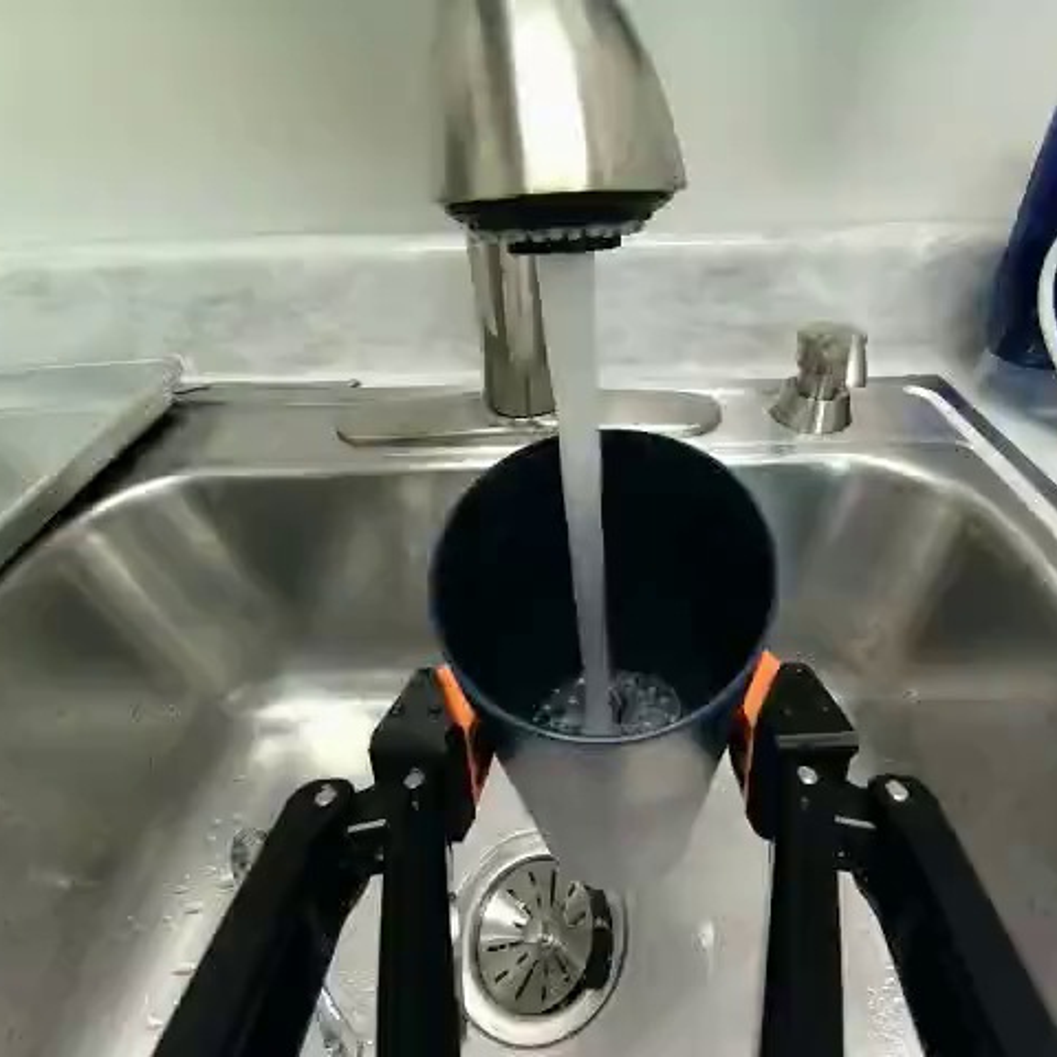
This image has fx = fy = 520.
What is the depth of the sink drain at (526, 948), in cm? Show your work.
True size ≈ 10.9 cm
Edges: (461, 892), (600, 1012)
Size in pixels = √((600 - 461)² + (1012 - 892)²) = 184 px
Depth = focal length · true size / size in pixels = 520 · 10.9 / 184 = 30.8 cm
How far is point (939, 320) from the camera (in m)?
0.382
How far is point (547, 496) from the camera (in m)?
0.147
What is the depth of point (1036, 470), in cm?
29.4
